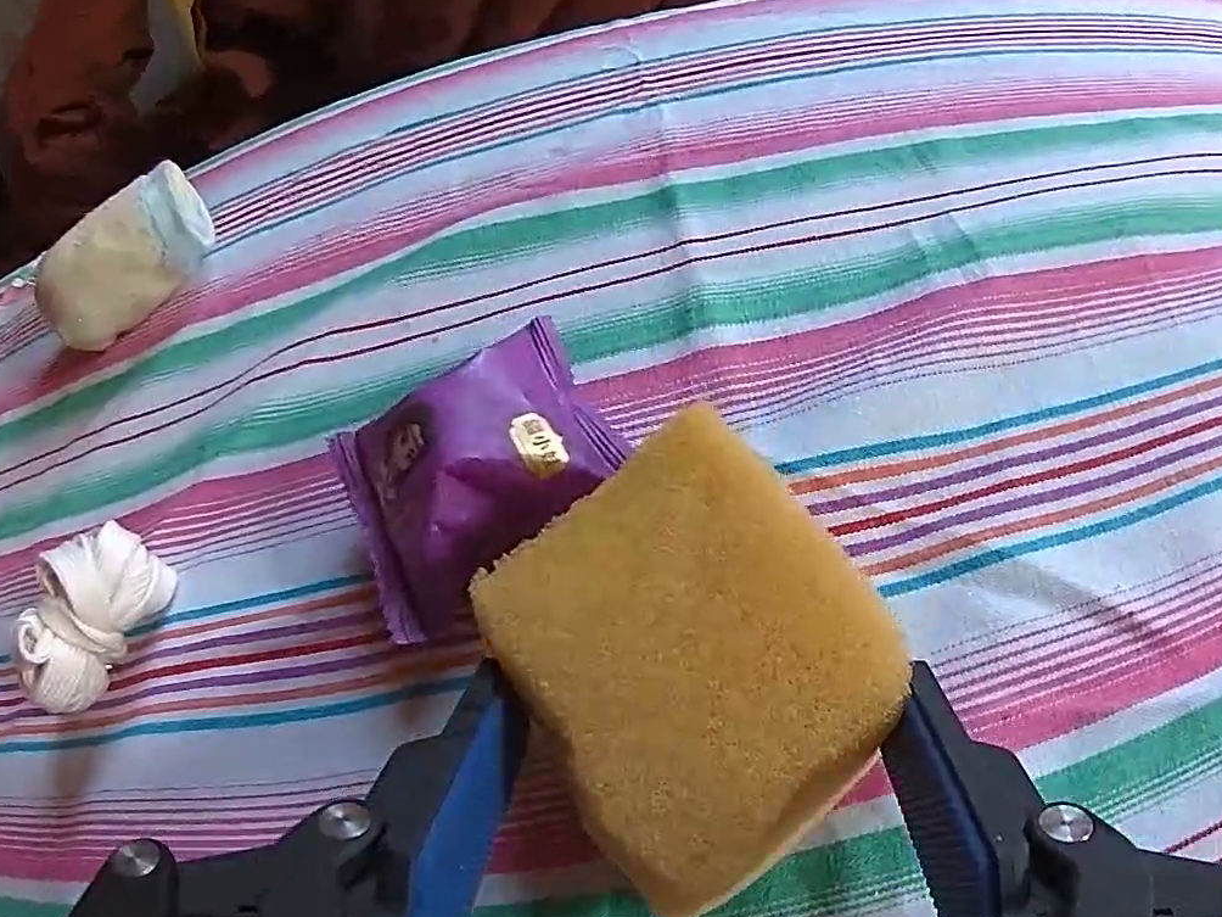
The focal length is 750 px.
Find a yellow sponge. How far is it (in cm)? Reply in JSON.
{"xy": [704, 650], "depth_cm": 10.7}
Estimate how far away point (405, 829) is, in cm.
7.4
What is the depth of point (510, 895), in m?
0.126
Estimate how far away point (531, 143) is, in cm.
23.1
